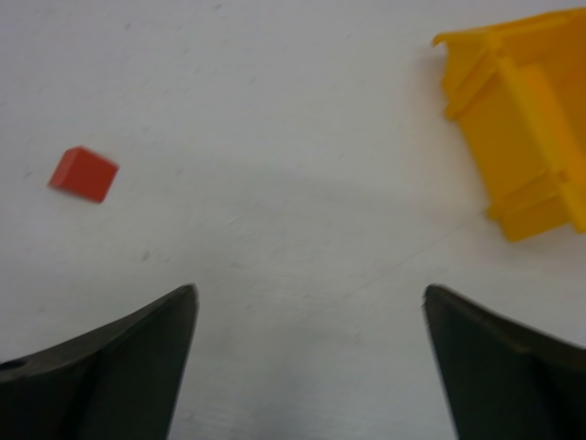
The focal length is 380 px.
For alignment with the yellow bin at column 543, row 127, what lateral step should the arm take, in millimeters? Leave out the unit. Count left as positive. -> -136
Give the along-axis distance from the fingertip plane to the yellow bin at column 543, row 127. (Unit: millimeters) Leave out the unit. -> 114
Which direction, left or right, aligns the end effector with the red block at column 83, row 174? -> left
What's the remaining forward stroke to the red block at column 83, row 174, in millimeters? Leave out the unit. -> 110
